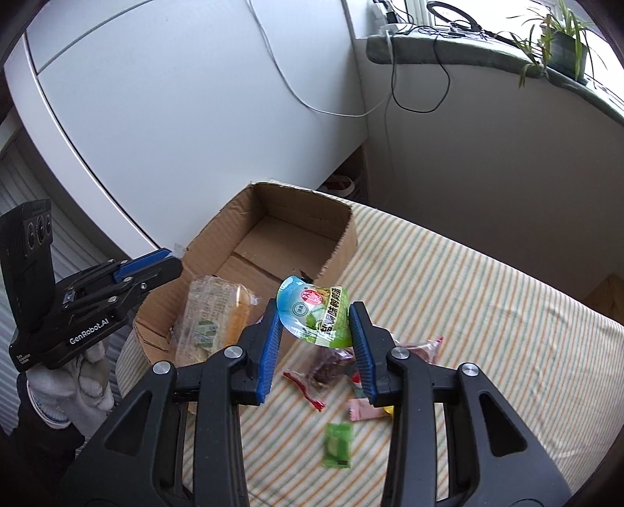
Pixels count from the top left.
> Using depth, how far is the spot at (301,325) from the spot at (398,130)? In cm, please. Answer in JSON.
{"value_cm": 62.4}
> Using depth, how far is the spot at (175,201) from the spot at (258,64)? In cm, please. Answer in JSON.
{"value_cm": 26.6}
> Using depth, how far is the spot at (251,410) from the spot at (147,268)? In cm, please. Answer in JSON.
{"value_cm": 16.7}
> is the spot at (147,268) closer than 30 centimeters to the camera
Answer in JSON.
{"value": true}
